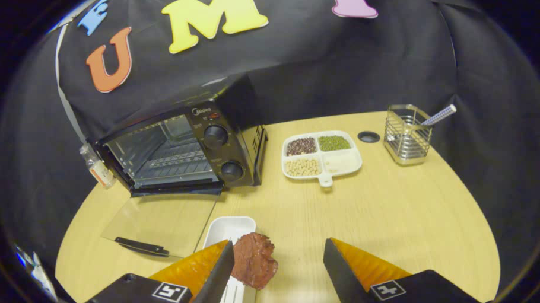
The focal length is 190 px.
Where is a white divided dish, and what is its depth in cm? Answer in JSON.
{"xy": [348, 166], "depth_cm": 33.7}
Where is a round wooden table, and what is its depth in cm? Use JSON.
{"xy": [399, 219], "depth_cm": 23.9}
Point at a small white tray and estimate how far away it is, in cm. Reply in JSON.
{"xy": [231, 230], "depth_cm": 24.7}
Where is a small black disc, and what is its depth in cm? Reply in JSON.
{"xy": [368, 136], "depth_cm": 41.7}
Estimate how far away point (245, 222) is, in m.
0.241
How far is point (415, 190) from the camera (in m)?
0.272
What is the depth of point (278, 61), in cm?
51.4
